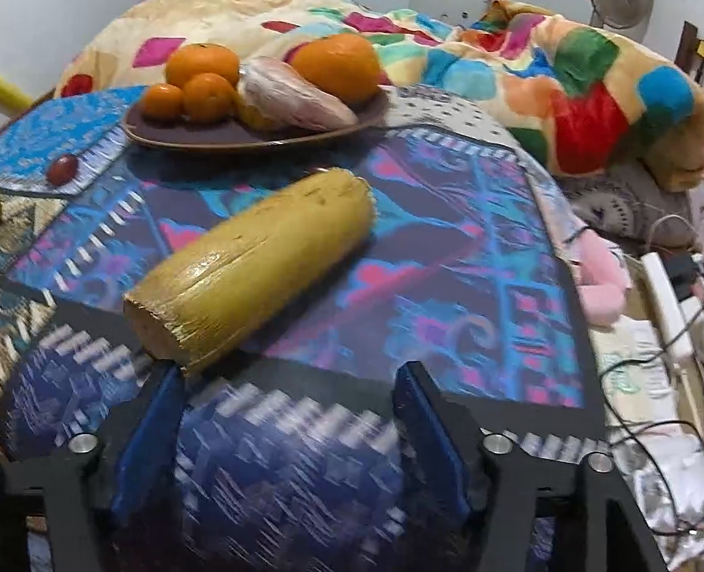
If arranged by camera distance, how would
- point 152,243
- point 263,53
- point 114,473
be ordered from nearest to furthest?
1. point 114,473
2. point 152,243
3. point 263,53

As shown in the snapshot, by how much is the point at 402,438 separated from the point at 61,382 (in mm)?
120

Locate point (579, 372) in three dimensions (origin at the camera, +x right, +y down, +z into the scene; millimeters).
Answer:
(97, 36, 136)

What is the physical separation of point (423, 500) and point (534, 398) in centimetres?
5.7

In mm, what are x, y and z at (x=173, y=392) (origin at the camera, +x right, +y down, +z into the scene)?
(-49, 31, 96)

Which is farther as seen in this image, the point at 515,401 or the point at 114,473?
the point at 515,401

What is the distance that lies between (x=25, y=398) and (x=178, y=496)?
7.1 centimetres

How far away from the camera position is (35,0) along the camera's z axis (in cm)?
73.9

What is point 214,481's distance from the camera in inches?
3.82

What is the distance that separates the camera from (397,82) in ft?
1.539

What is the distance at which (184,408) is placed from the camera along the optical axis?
0.345 ft

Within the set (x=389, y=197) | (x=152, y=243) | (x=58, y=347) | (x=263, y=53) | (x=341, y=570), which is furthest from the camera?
(x=263, y=53)

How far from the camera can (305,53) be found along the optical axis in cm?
23.3

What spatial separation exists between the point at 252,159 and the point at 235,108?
59mm

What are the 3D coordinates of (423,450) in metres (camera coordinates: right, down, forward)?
(0.019, 0.042, 0.090)

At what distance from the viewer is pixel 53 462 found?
0.053 m

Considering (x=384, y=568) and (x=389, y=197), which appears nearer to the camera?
(x=384, y=568)

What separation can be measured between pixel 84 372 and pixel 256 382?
6.4 cm

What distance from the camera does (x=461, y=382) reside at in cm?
12.9

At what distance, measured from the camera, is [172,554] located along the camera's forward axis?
0.086 metres

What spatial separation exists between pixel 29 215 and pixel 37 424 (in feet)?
0.489

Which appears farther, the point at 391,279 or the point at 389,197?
the point at 389,197

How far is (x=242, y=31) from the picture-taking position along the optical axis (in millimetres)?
515
